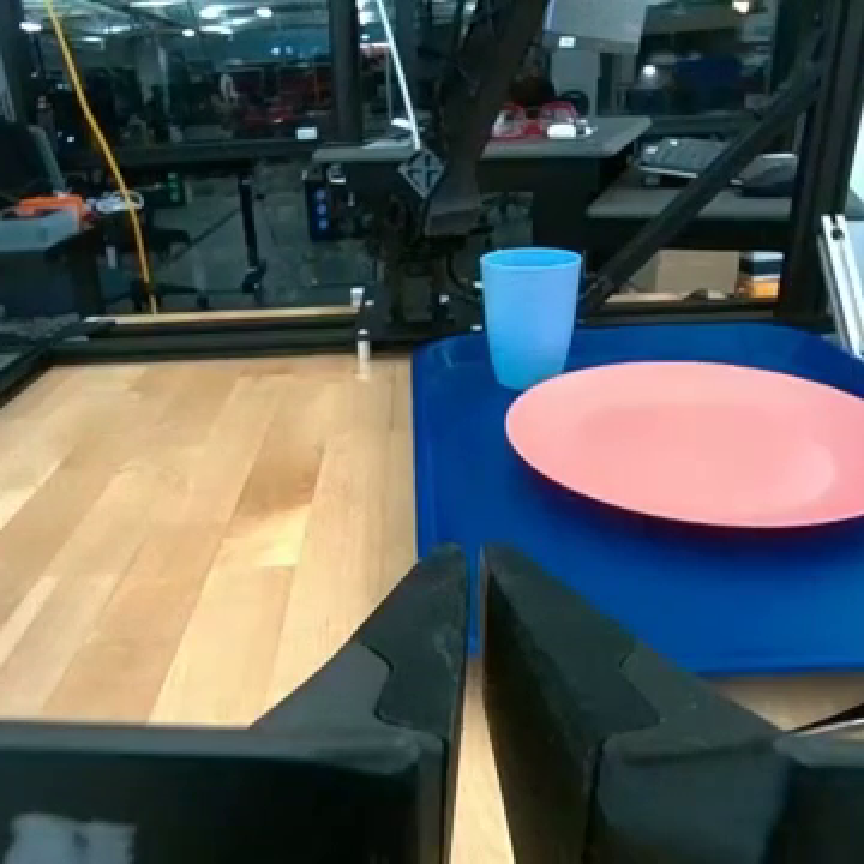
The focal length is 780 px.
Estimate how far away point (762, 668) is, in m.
0.32
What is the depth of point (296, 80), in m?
3.29
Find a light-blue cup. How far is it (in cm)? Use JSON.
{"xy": [529, 313], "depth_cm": 62.3}
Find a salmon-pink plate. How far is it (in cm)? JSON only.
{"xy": [714, 442], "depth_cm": 54.2}
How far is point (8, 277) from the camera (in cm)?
192.2
